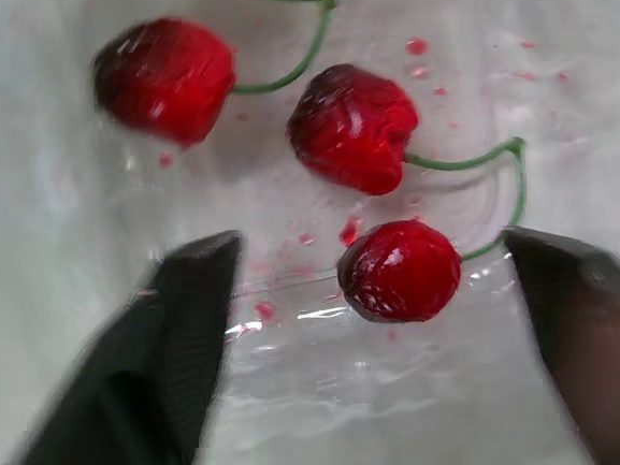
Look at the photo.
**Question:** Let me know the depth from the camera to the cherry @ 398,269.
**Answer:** It's about 9.9 cm away.

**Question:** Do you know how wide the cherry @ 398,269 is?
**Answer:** Close to 2.9 cm.

